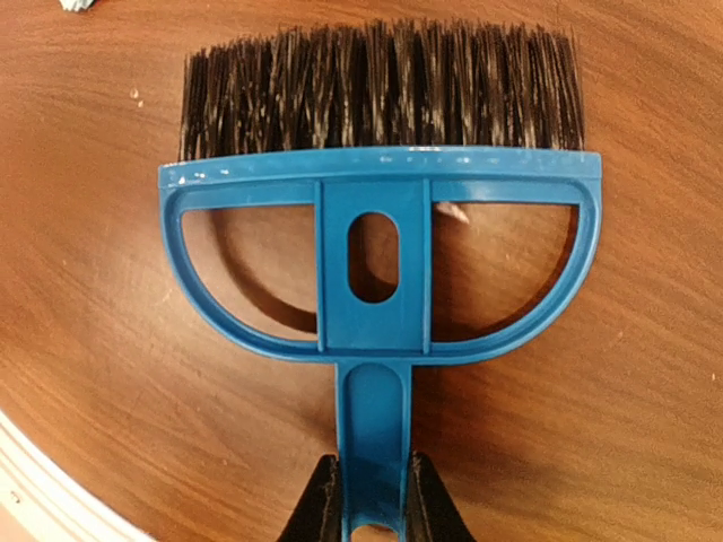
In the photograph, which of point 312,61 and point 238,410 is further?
point 238,410

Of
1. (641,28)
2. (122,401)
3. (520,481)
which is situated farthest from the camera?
(122,401)

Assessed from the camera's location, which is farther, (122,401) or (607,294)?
(122,401)

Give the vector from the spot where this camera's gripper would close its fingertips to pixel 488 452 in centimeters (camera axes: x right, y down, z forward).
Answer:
(3.3, -0.2, 0.5)

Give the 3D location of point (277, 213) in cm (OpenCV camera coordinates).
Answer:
(-2.3, -1.4, 9.7)

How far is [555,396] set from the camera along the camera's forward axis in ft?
0.301

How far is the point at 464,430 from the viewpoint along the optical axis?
0.319 ft

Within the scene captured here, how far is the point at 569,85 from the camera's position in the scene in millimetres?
78

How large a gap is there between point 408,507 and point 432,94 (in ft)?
0.325

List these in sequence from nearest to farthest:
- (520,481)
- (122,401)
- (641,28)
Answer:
(641,28) → (520,481) → (122,401)

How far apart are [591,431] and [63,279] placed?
18.7 centimetres

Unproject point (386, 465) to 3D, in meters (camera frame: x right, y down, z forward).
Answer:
(0.005, 0.050, 0.088)

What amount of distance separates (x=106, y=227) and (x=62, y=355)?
0.064m

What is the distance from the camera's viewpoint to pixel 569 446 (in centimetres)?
9.3

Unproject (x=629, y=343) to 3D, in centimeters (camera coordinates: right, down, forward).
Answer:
(7.2, 2.1, 8.6)

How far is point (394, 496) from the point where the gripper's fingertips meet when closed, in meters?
0.009

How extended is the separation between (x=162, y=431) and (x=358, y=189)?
110 mm

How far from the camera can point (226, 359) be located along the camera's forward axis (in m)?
0.106

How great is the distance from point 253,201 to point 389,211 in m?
0.032

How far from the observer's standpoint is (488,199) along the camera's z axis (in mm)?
80

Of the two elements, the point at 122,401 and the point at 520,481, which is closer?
the point at 520,481

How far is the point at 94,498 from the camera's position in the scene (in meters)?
0.134

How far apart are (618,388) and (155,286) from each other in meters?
0.141

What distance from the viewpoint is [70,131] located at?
0.105 meters

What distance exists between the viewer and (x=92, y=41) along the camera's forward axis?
99 millimetres

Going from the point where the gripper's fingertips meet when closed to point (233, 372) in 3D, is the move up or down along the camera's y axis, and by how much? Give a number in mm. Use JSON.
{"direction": "up", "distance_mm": 24}

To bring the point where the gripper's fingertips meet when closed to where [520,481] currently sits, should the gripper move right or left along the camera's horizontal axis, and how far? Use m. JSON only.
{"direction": "right", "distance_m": 0.044}
